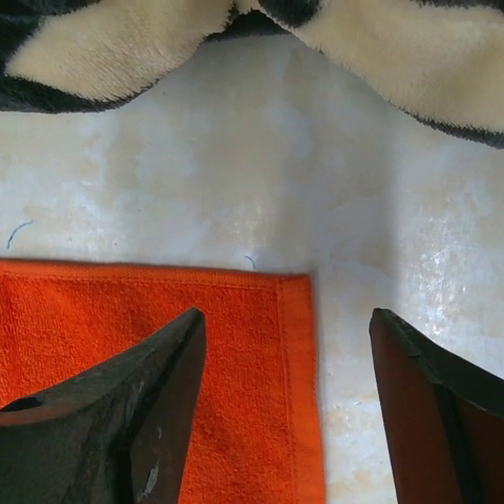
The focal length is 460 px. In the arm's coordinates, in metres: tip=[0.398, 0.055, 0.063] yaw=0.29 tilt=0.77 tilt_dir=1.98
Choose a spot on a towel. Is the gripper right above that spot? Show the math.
Towel: pixel (16, 327)
Spot straight below the gripper: (304, 291)
Gap right in the image ~ -0.136 m
Gap up in the image ~ -0.021 m
Image right, in the arm's axes = (cos(yaw), sin(yaw)) = (cos(0.29), sin(0.29)) = (0.958, 0.286)
Image up, in the arm's axes = (-sin(yaw), cos(yaw)) = (-0.286, 0.958)
Move = gap right * image right + gap up * image up = -0.136 * (0.958, 0.286) + (-0.021) * (-0.286, 0.958) = (-0.124, -0.059) m
Target = tip + move = (0.398, 0.055) + (-0.124, -0.059) = (0.274, -0.004) m
Length of the move = sqrt((-0.124)**2 + (-0.059)**2) = 0.137 m
Lined up (within 0.02 m)? 0.137 >= 0.02, so no
